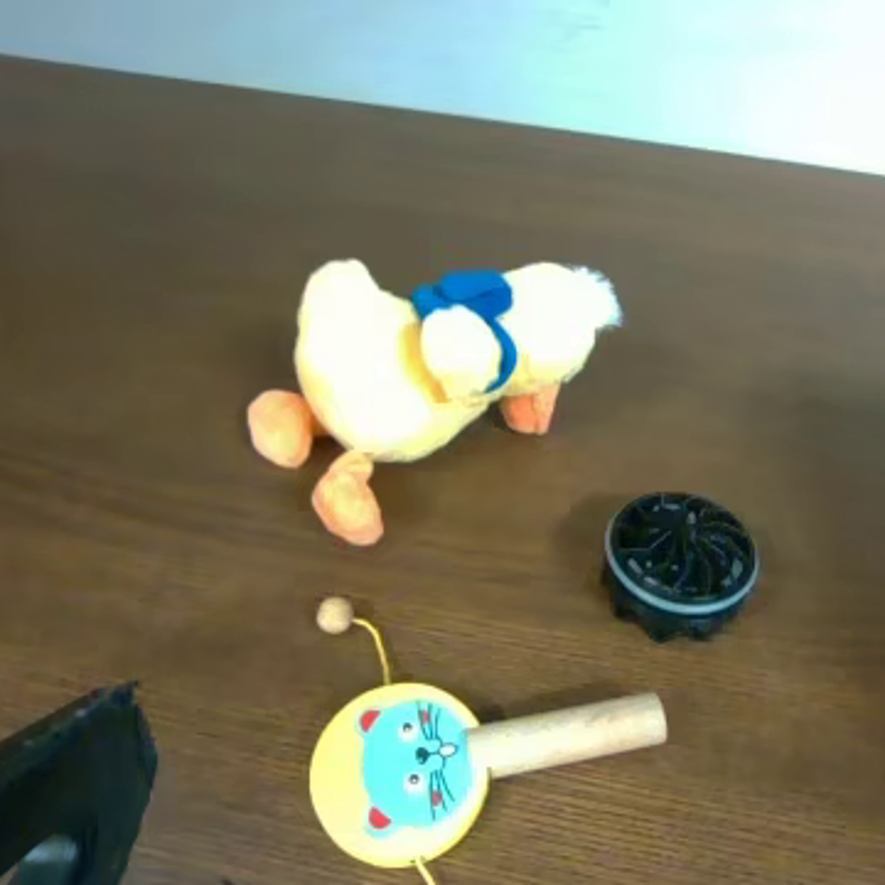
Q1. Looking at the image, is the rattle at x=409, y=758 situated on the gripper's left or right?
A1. Left

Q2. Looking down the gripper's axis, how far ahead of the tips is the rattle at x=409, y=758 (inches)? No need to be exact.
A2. 4 inches

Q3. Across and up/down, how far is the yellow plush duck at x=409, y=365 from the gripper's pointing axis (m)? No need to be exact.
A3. Left 0.04 meters / down 0.03 meters

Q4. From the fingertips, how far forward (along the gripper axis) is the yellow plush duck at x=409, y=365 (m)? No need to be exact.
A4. 0.19 meters

